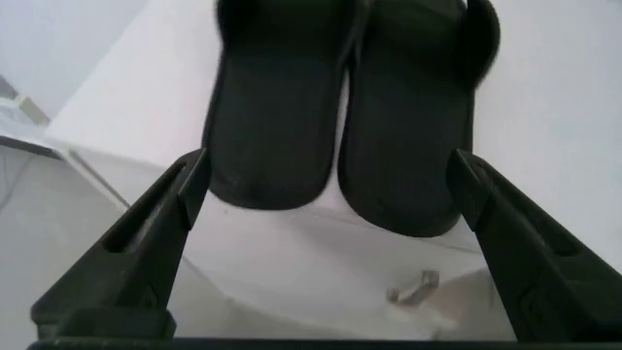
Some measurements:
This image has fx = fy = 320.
How far is the spot at pixel (570, 286) from the spot at pixel (579, 315)? [centimeters]
around 0.6 centimetres
How far do you reckon the spot at pixel (575, 303) is from the spot at pixel (112, 266)? [centimeters]
around 9.8 centimetres
Determine whether the spot at pixel (576, 296) is located at a distance greater than 3 centimetres from the camera.
yes
